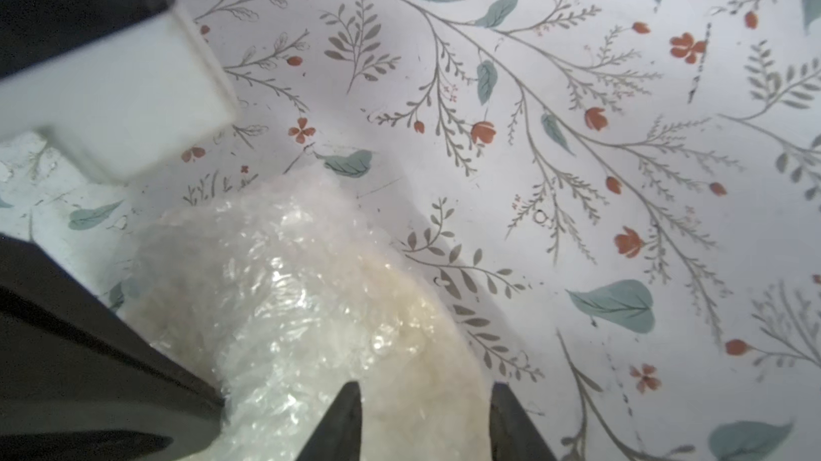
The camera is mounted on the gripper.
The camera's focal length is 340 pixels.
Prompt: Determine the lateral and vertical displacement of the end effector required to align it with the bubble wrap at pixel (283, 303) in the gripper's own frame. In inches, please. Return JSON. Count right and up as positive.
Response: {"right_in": -2.1, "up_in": 0.2}

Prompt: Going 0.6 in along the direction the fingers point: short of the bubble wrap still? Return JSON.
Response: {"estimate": true}

